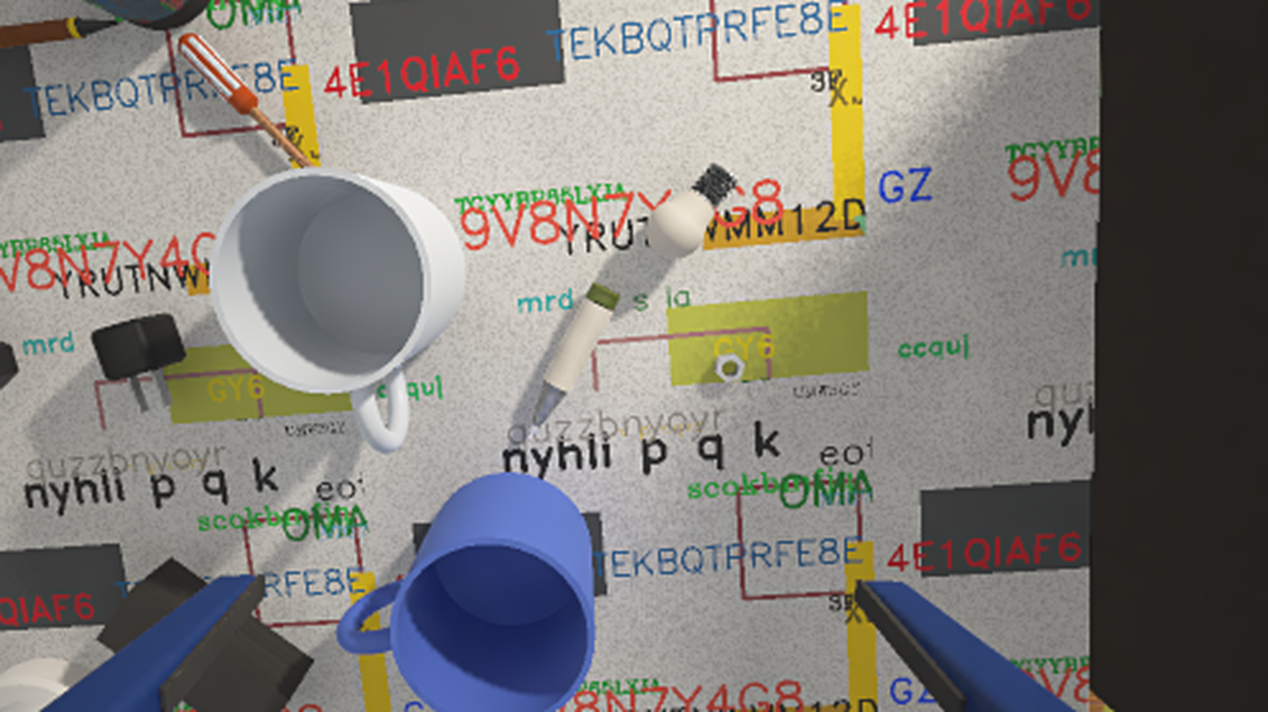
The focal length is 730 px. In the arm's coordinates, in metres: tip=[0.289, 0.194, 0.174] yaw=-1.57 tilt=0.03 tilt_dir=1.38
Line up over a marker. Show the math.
Marker: at (575, 350)
Spot straight below the gripper: (570, 366)
Error right in the picture ≈ 0.003 m
Error up in the picture ≈ 0.008 m
Picture right, in the arm's axes = (cos(yaw), sin(yaw)) = (cos(-1.57), sin(-1.57)) = (0.001, -1.000)
Picture up, in the arm's axes = (-sin(yaw), cos(yaw)) = (1.000, 0.001)
Move = error right · picture right + error up · picture up = 0.003 · (0.001, -1.000) + 0.008 · (1.000, 0.001) = (0.008, -0.003) m
New position = tip + move = (0.289, 0.194) + (0.008, -0.003) = (0.297, 0.191) m
Length of the move = √(0.008² + (-0.003)²) = 0.009 m
Lined up already (within 0.02 m)? 0.009 < 0.02, so yes
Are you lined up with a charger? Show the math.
Charger: at (139, 353)
Spot straight below the gripper: (570, 366)
Error right in the picture ≈ -0.205 m
Error up in the picture ≈ 0.009 m
Picture right, in the arm's axes = (cos(yaw), sin(yaw)) = (cos(-1.57), sin(-1.57)) = (0.001, -1.000)
Picture up, in the arm's axes = (-sin(yaw), cos(yaw)) = (1.000, 0.001)
Move = error right · picture right + error up · picture up = -0.205 · (0.001, -1.000) + 0.009 · (1.000, 0.001) = (0.009, 0.205) m
New position = tip + move = (0.289, 0.194) + (0.009, 0.205) = (0.298, 0.399) m
Length of the move = √(0.009² + 0.205²) = 0.205 m
Lined up (within 0.02 m)? 0.205 ≥ 0.02, so no
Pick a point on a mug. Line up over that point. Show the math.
Mug: at (338, 287)
Spot straight below the gripper: (570, 366)
Error right in the picture ≈ -0.117 m
Error up in the picture ≈ 0.038 m
Picture right, in the arm's axes = (cos(yaw), sin(yaw)) = (cos(-1.57), sin(-1.57)) = (0.001, -1.000)
Picture up, in the arm's axes = (-sin(yaw), cos(yaw)) = (1.000, 0.001)
Move = error right · picture right + error up · picture up = -0.117 · (0.001, -1.000) + 0.038 · (1.000, 0.001) = (0.038, 0.117) m
New position = tip + move = (0.289, 0.194) + (0.038, 0.117) = (0.327, 0.311) m
Length of the move = √(0.038² + 0.117²) = 0.123 m
Lined up already (within 0.02 m)? 0.123 ≥ 0.02, so no
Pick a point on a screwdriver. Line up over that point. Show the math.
Screwdriver: at (233, 90)
Spot straight below the gripper: (570, 366)
Error right in the picture ≈ -0.161 m
Error up in the picture ≈ 0.133 m
Picture right, in the arm's axes = (cos(yaw), sin(yaw)) = (cos(-1.57), sin(-1.57)) = (0.001, -1.000)
Picture up, in the arm's axes = (-sin(yaw), cos(yaw)) = (1.000, 0.001)
Move = error right · picture right + error up · picture up = -0.161 · (0.001, -1.000) + 0.133 · (1.000, 0.001) = (0.133, 0.161) m
New position = tip + move = (0.289, 0.194) + (0.133, 0.161) = (0.422, 0.355) m
Length of the move = √(0.133² + 0.161²) = 0.209 m
Lined up already (within 0.02 m)? 0.209 ≥ 0.02, so no
